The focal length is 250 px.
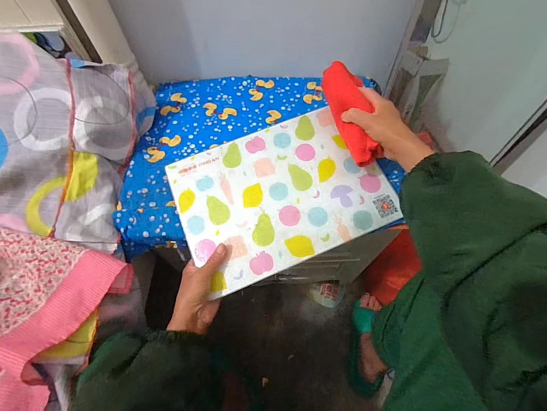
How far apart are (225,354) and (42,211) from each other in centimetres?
57.3

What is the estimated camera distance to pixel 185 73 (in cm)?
60.0

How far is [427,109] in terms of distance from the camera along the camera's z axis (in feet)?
3.88

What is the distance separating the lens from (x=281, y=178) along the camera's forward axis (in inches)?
17.05

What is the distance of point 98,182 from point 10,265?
0.526ft

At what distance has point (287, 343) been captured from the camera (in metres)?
0.76

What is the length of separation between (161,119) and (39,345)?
0.43m

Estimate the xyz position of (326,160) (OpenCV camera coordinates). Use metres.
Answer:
(0.094, -0.079, 0.442)

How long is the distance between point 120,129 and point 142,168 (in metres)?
0.07

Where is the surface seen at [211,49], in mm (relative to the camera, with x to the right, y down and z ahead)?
(-139, -351, 565)

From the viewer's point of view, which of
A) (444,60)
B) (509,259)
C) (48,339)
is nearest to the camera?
(509,259)

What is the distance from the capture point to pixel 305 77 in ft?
2.00

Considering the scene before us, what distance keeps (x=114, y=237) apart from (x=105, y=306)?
106 mm

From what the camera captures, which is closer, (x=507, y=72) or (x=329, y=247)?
(x=329, y=247)

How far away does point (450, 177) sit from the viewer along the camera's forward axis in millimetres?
269

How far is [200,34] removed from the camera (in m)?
0.54

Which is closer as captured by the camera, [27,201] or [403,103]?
[27,201]

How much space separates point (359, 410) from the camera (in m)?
0.66

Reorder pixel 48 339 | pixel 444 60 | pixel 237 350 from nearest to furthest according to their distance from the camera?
pixel 48 339
pixel 237 350
pixel 444 60

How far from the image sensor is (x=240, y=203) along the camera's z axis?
1.387 feet

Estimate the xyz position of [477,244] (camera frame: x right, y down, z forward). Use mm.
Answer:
(200, 38, 246)

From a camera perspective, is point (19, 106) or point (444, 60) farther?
point (444, 60)

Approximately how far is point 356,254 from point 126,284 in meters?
0.54
